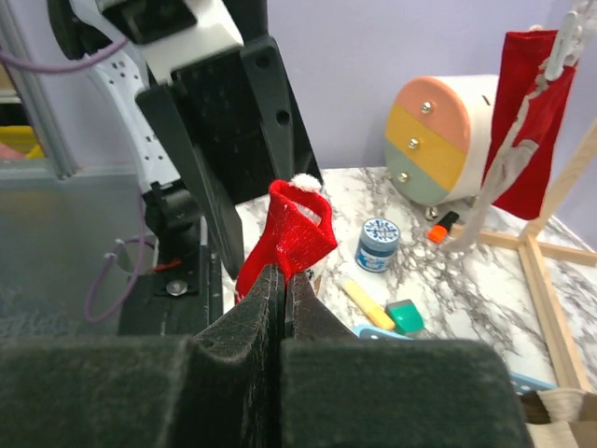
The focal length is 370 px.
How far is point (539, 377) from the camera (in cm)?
50.3
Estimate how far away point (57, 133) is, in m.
0.735
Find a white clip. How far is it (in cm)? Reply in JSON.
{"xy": [562, 46], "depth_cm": 32.7}
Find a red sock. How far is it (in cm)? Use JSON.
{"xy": [293, 243], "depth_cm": 14.2}
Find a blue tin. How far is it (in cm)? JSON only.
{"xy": [380, 233], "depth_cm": 60.2}
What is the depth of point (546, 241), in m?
0.729
